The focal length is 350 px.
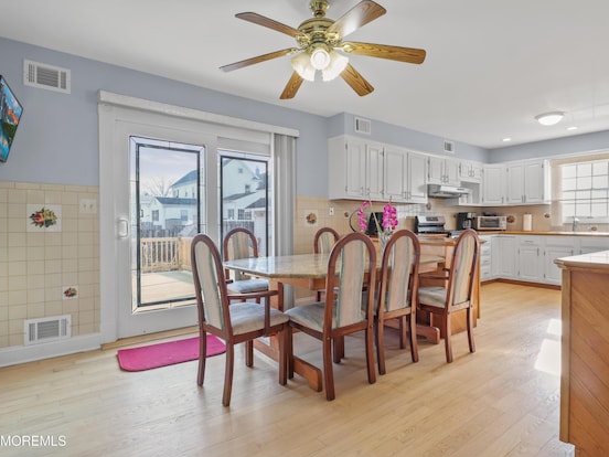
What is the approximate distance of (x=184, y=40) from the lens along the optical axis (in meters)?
2.72

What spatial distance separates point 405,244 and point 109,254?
8.38 ft

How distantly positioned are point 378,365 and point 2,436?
2.20 meters

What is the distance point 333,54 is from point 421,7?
0.69m

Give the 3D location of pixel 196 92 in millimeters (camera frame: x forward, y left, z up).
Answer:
(3629, 1120, 1421)

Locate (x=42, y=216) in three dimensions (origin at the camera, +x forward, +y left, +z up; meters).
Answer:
(2.83, 2.11, 0.09)

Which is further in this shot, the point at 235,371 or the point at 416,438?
the point at 235,371

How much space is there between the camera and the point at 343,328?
225cm

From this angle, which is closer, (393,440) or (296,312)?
(393,440)

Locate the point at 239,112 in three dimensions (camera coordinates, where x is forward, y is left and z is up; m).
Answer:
(3.94, 0.73, 1.32)

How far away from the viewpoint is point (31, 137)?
280cm

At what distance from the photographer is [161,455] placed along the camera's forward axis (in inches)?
64.6

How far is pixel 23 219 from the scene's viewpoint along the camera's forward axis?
275 cm

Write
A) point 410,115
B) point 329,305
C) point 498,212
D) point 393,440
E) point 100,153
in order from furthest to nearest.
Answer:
point 498,212 → point 410,115 → point 100,153 → point 329,305 → point 393,440

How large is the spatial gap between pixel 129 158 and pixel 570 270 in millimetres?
3423

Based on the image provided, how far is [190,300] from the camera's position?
3.66 meters

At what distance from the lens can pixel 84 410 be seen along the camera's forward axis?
2.06m

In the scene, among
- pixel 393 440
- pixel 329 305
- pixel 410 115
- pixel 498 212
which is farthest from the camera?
pixel 498 212

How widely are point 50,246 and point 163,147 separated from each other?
1333 millimetres

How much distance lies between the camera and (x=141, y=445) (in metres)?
1.72

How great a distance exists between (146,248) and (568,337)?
333 cm

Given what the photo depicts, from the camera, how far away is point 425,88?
370 cm
